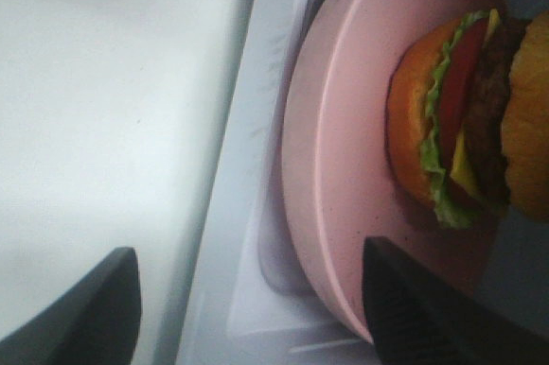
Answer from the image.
Along the approach axis only, how far from the fingertips to the burger located at (459,123), in mm? Just the number.
125
What forward advance puts the fingertips level with the plate located at (341,179), in mm? Just the number.
128
Camera view: the burger located at (459,123) left or right of the gripper?
right
Quick one: lateral offset from the jaws to the plate located at (341,179), in mm? Just the number. Positive means right.
53
